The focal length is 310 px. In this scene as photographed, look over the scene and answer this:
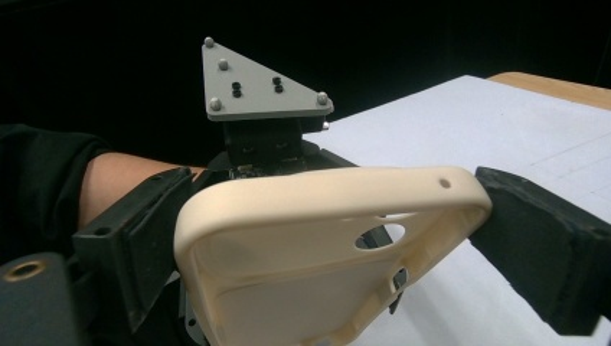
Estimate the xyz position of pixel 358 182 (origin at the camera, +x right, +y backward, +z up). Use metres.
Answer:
(0.012, -0.072, -0.002)

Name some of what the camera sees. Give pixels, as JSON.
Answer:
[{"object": "case", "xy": [288, 274]}]

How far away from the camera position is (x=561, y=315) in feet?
0.222

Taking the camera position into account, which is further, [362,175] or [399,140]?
[399,140]

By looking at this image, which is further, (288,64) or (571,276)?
(288,64)

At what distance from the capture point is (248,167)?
0.630 ft

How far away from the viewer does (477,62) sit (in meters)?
1.420

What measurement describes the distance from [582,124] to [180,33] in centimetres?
93.2

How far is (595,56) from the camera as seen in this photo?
1.144 meters

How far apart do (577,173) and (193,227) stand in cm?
37.7

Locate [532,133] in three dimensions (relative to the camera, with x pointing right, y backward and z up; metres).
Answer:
(0.278, -0.379, 0.048)

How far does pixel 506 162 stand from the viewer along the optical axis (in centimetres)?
34.4

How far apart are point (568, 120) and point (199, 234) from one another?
0.479m

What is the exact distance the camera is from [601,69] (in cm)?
114.6

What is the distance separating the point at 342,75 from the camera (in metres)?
1.191

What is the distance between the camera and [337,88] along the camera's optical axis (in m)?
1.204

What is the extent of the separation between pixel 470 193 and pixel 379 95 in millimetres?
1295

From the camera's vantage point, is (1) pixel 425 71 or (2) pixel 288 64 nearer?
(2) pixel 288 64
